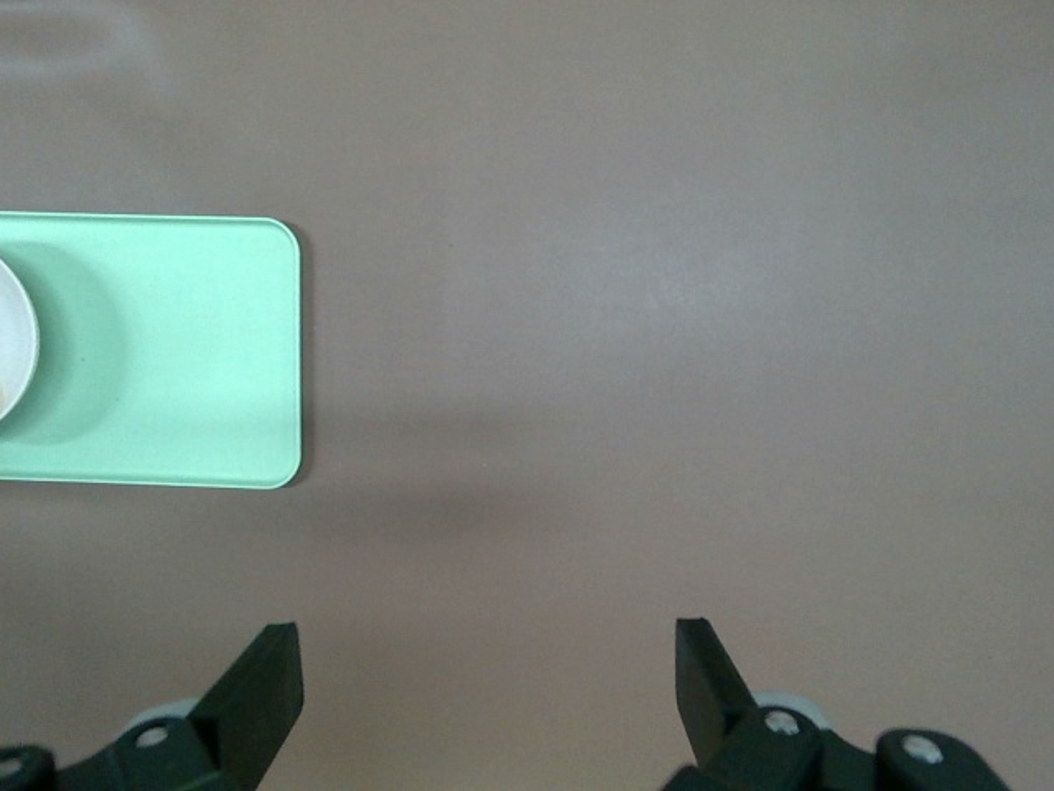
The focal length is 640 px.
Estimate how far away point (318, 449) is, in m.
0.638
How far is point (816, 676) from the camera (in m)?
0.645
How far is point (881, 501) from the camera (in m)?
0.624
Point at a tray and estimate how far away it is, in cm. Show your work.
Location: (167, 383)
Edge pixels: (150, 216), (150, 483)
Size in the image = 483 − 216 = 267 px
Actual size ≈ 26.6 cm
Depth = focal length × actual size ÷ size in the image = 640 × 26.6 ÷ 267 = 63.8 cm
